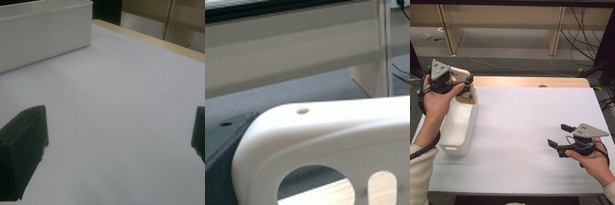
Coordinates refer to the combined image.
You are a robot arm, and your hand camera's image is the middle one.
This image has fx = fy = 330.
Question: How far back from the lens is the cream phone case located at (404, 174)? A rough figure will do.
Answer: I'd say 8 cm.

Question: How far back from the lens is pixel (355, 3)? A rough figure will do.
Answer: I'd say 153 cm.

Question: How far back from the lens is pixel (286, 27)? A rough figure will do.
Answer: I'd say 154 cm.

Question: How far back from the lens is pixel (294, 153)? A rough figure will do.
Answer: I'd say 8 cm.

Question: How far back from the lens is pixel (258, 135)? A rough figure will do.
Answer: I'd say 8 cm.

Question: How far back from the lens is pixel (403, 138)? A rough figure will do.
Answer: I'd say 7 cm.

